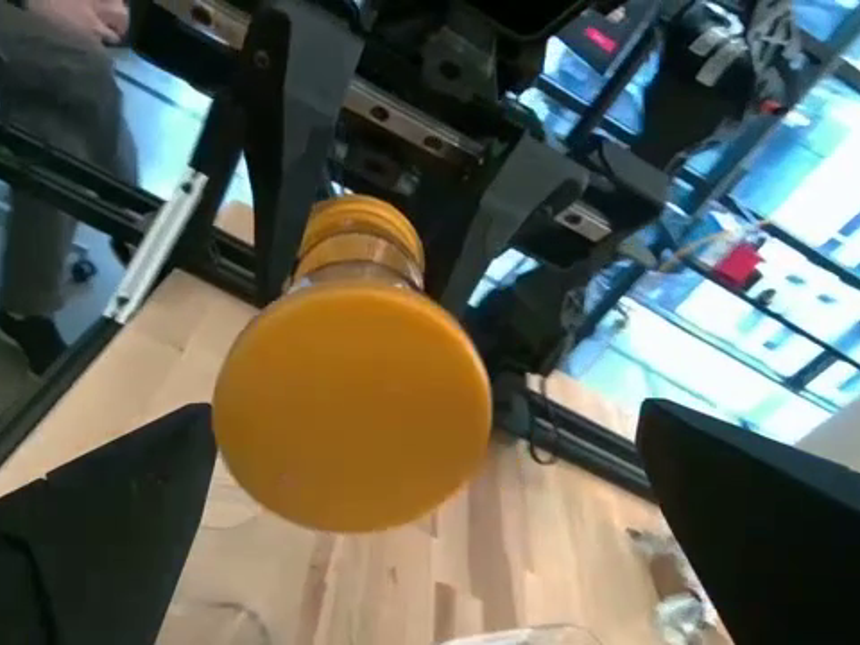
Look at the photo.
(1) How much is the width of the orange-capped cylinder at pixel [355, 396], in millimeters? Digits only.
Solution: 39
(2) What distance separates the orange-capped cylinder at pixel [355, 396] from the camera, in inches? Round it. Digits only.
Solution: 3
